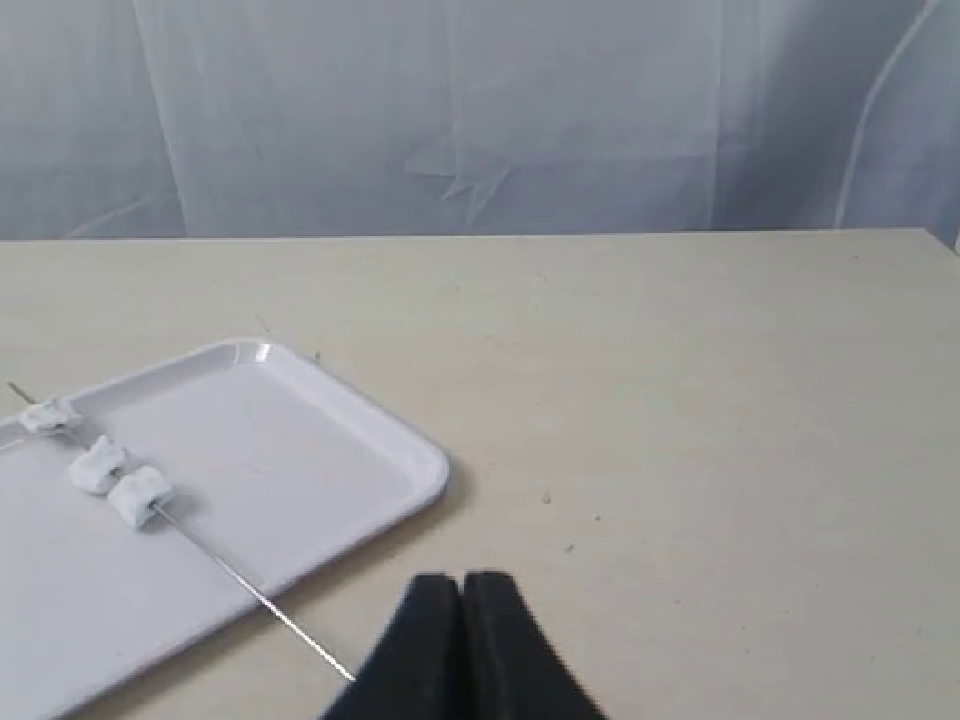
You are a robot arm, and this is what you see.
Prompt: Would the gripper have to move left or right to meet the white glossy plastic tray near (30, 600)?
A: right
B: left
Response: B

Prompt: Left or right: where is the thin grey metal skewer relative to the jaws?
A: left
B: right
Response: A

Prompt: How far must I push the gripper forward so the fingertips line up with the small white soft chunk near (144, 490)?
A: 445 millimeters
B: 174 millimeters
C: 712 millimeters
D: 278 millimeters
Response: D

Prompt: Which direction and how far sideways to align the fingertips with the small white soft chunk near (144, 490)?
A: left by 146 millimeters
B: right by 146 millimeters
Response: A

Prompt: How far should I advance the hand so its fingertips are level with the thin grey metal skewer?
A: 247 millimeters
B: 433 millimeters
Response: A

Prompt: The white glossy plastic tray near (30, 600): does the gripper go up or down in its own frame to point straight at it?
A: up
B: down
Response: B

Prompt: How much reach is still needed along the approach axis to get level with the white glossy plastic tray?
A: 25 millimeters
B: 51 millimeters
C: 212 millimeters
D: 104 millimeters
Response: C

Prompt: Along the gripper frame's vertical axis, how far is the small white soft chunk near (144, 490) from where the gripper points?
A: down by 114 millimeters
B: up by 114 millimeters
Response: A

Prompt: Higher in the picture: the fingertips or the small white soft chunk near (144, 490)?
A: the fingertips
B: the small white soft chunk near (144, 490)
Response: B

